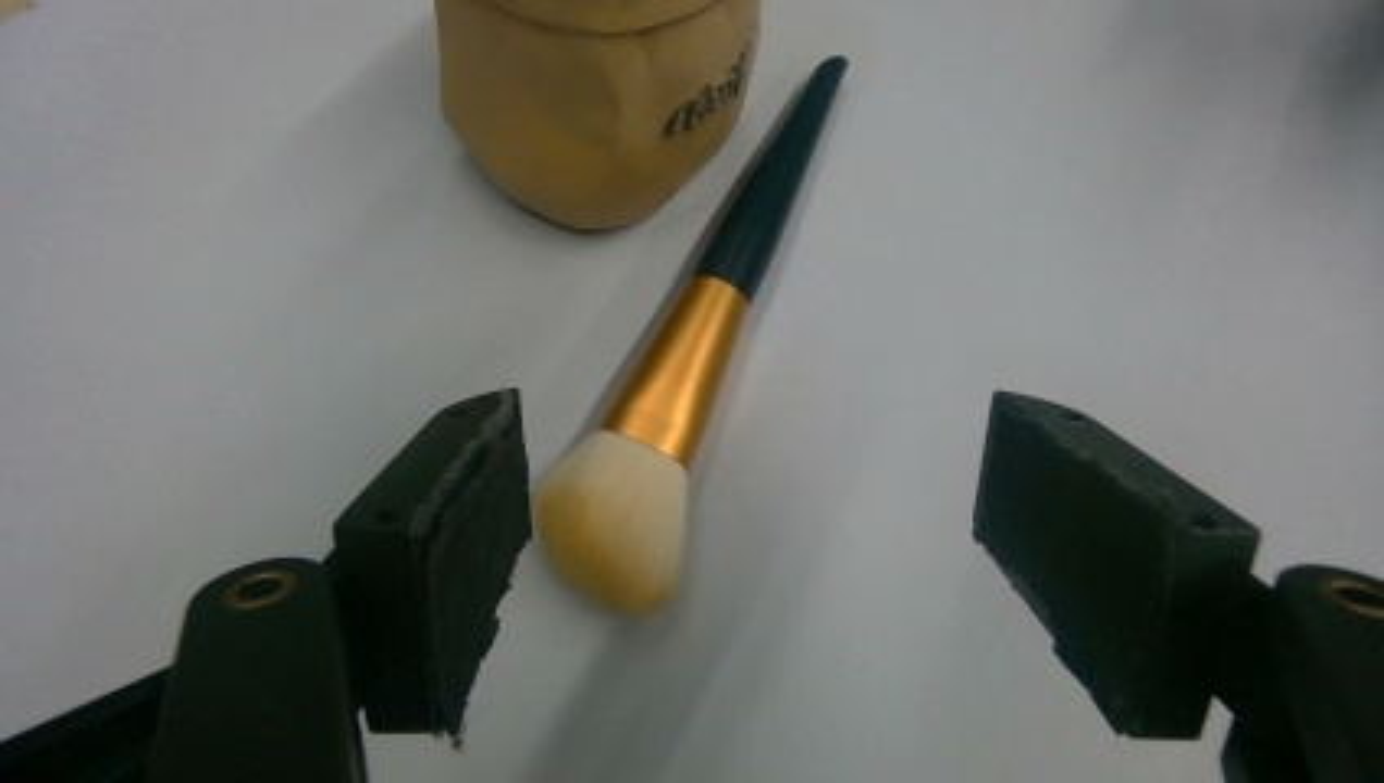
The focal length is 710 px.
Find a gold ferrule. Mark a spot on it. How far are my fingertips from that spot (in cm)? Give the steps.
Where the fingertips would meet: pixel (752, 439), depth: about 11.4 cm
Gold ferrule: pixel (664, 402), depth: about 15.7 cm
Ahead = object depth - fingertip depth = 15.7 - 11.4 = 4.3 cm
Right of the fingertips: about -1.6 cm
Down from the fingertips: about -0.5 cm
Distance = sqrt(ahead^2 + right^2 + down^2) = sqrt(4.3^2 + (-1.6)^2 + (-0.5)^2) = 4.6 cm
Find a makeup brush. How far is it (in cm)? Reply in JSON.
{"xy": [612, 494], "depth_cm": 14.1}
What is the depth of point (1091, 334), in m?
0.196
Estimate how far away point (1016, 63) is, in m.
0.242
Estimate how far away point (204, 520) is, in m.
0.152
